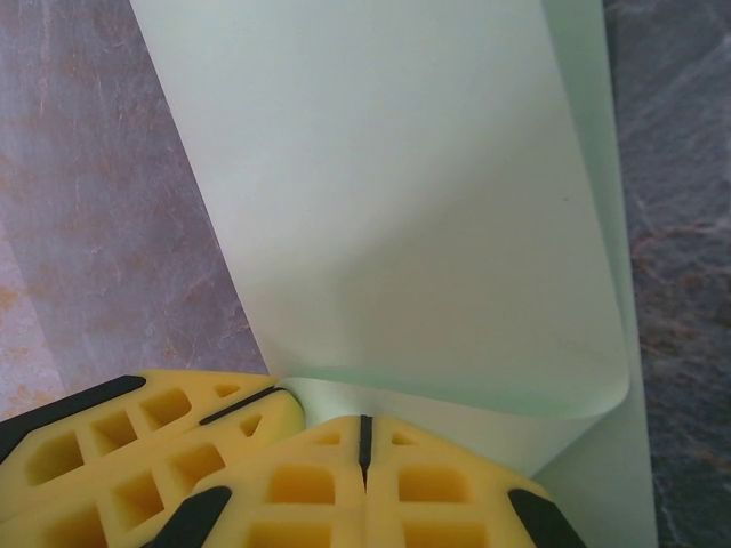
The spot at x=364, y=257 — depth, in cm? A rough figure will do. It's 9 centimeters away.
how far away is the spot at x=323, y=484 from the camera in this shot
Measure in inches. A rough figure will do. Its depth is about 3 inches.
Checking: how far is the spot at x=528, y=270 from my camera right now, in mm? 64 millimeters or so.
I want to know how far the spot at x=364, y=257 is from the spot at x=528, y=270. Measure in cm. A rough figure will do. They're about 3 centimeters apart.
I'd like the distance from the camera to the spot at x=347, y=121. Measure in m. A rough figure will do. About 0.08 meters from the camera.
